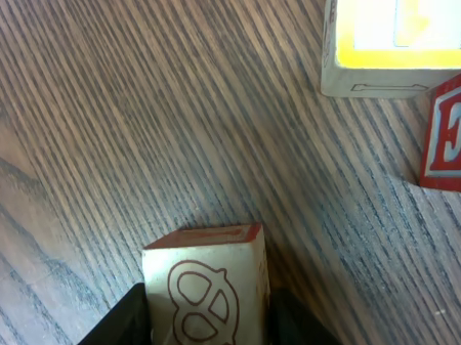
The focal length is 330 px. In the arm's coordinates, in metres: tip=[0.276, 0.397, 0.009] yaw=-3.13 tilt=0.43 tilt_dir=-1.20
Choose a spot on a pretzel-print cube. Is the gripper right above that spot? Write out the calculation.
Pretzel-print cube: pixel (202, 295)
Going straight down, the gripper lands at: (219, 302)
Error right in the picture ≈ -0.003 m
Error up in the picture ≈ 0.006 m
Picture right, in the arm's axes = (cos(yaw), sin(yaw)) = (cos(-3.13), sin(-3.13)) = (-1.000, -0.012)
Picture up, in the arm's axes = (-sin(yaw), cos(yaw)) = (0.012, -1.000)
Move = error right * picture right + error up * picture up = -0.003 * (-1.000, -0.012) + 0.006 * (0.012, -1.000) = (0.003, -0.006) m
Goal = tip + move = (0.276, 0.397) + (0.003, -0.006) = (0.279, 0.391) m
Length of the move = sqrt(0.003^2 + (-0.006)^2) = 0.007 m
Lined up (within 0.02 m)? 0.007 < 0.02, so yes
